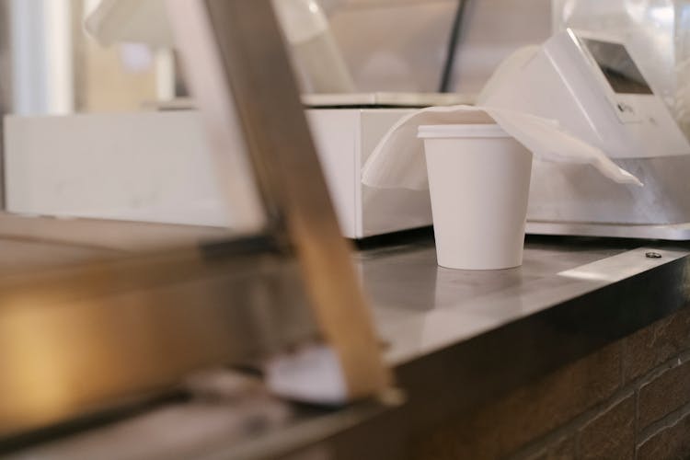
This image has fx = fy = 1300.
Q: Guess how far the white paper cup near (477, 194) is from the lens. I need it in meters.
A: 1.051 meters
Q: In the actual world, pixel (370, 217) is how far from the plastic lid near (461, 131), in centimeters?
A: 16.9 centimeters
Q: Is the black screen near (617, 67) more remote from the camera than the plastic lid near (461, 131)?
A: yes
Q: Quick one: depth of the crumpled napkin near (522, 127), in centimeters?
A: 100.2 centimeters
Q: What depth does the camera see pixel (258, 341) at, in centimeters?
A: 73.2 centimeters
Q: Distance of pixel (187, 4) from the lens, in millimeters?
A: 741 millimeters
